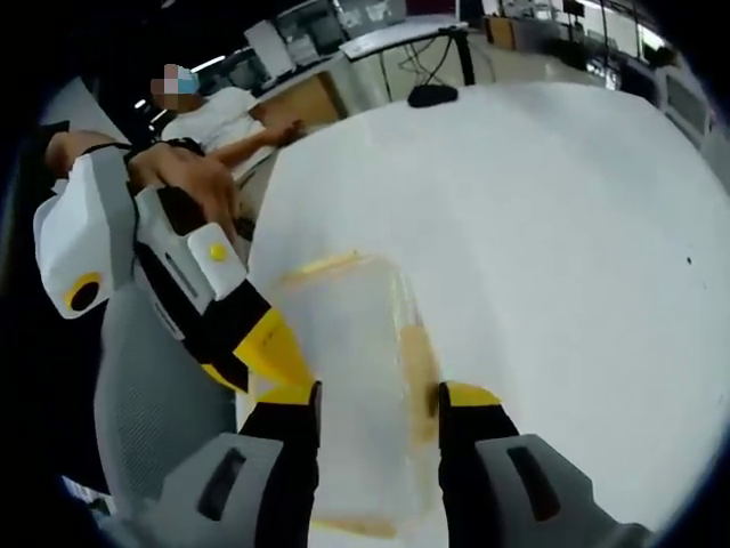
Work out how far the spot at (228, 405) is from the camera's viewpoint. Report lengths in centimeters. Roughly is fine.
24 centimeters or so.
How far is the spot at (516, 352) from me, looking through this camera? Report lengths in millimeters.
Depth: 156 millimeters.
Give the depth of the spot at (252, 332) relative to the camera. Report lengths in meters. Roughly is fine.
Depth: 0.09 meters.
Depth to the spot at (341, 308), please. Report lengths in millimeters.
It's about 227 millimeters away.
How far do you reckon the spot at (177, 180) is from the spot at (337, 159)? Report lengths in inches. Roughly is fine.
12 inches or so.
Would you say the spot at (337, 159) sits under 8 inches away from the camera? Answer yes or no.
No
